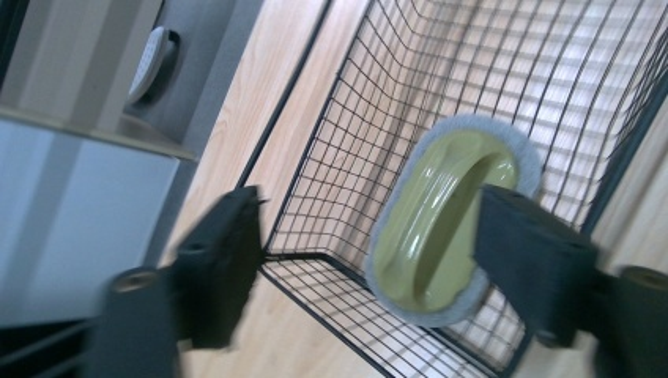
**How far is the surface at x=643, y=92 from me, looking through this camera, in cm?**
17.9 cm

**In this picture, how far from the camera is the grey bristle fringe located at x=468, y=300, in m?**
0.194 m

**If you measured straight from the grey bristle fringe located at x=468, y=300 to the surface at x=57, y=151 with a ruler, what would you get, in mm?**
1279 mm

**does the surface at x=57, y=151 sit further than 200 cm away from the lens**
no

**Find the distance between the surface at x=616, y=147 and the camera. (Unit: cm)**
18.7 cm

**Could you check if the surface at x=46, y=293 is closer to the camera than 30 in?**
no

